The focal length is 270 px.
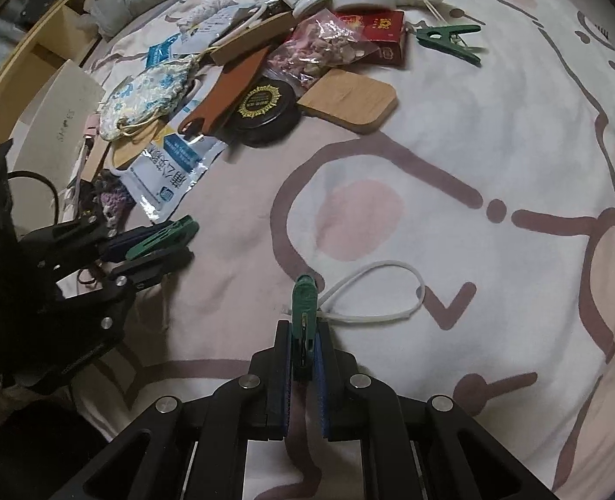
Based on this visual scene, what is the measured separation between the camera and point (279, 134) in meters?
0.162

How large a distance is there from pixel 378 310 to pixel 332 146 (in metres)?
0.094

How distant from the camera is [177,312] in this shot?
0.510 ft

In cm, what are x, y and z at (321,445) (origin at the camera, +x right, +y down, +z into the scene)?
(0.7, 9.4, 10.5)

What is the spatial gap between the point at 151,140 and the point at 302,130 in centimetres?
13.2

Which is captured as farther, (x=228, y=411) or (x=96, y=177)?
(x=96, y=177)

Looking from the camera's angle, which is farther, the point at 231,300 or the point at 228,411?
the point at 231,300

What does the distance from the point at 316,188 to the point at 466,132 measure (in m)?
0.095

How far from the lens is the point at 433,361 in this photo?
103 millimetres

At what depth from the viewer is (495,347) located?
9.3 cm

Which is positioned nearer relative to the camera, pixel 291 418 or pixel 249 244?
pixel 291 418

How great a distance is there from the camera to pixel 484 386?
90 mm

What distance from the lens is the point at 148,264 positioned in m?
0.143

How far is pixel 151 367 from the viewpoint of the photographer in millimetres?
151

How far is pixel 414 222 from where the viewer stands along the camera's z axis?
0.124 metres

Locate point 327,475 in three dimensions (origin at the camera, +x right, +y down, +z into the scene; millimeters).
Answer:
(11, 114, 100)

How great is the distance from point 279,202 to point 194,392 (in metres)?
0.124
